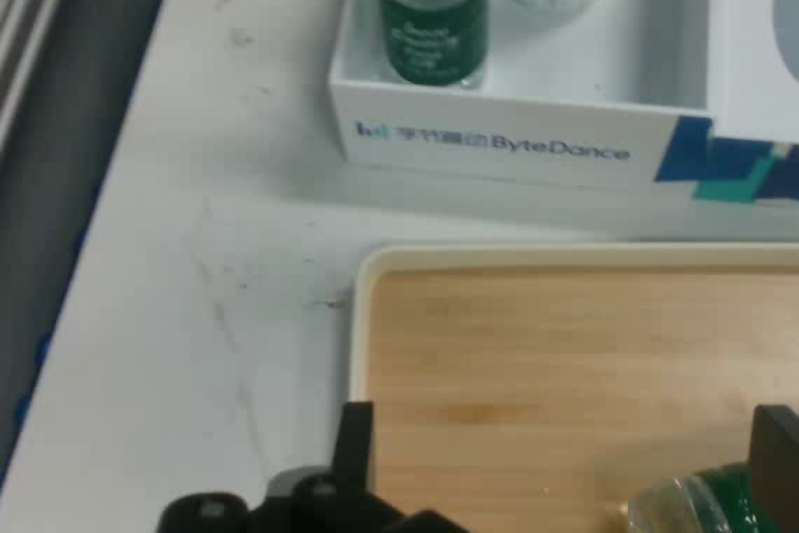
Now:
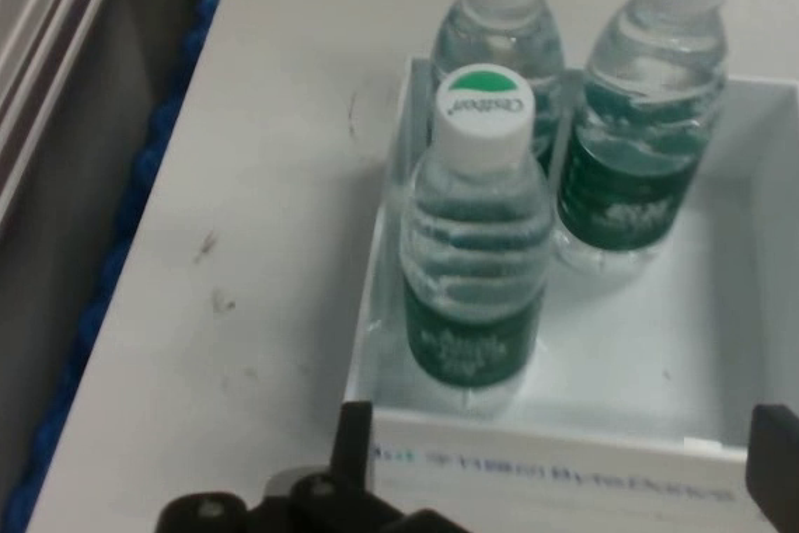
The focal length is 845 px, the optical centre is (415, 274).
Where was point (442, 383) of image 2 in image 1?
[411, 82]
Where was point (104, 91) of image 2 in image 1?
out of view
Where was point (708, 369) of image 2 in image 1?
[631, 82]
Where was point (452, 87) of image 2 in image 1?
out of view
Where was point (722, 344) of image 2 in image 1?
[645, 63]
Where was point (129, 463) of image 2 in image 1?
[172, 154]
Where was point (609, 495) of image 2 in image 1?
[539, 165]
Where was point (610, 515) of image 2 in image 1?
[543, 187]
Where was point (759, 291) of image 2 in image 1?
[679, 22]
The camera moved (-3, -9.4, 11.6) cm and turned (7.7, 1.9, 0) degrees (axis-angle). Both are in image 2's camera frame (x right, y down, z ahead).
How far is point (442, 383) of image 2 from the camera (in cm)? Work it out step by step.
In image 1: (411, 82)
Lens distortion: small
Corrected for the turn = (411, 82) rotated by (-7.7, -1.9, 0) degrees = (383, 198)
Shift in y = 198 - 383 = -185 px
Pixels from centre = 198 - 274 = -76 px
Depth = (focal length · move down - pixels from centre · move ahead) / shift = (845 · (-9.4) - (-76) · 11.6) / (-185) = (-7943 - (-881.6)) / (-185) = -7061.4 / (-185) = 38.2 cm
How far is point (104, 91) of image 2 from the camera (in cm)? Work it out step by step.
In image 1: out of view, so can't triangulate
Depth ≈ 88.5 cm
